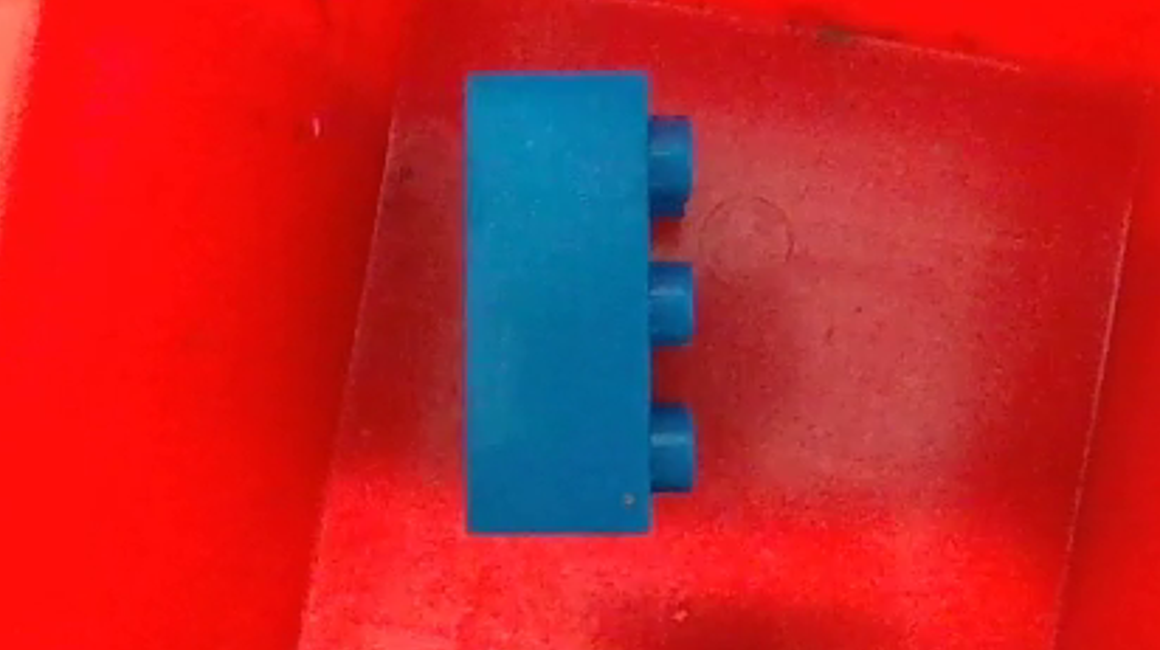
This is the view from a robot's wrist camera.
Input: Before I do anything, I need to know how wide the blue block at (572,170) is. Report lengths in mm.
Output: The blue block at (572,170): about 23 millimetres.
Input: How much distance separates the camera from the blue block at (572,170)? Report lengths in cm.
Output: It's 11.3 centimetres away.
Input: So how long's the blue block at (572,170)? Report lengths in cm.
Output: 4.7 centimetres or so.
